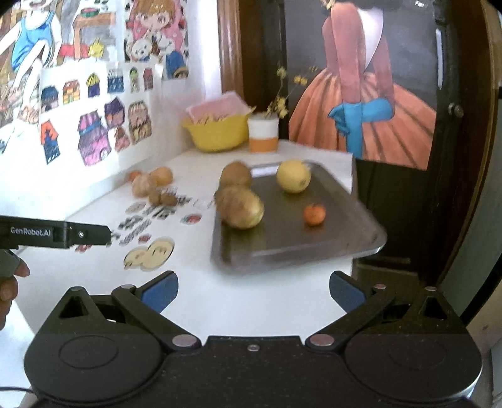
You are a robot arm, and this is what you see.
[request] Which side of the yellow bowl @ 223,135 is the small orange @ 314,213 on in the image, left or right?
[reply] Right.
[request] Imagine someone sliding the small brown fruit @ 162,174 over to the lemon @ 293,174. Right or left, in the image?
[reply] Right.
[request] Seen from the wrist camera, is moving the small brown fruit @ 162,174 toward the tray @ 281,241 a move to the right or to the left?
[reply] Right.
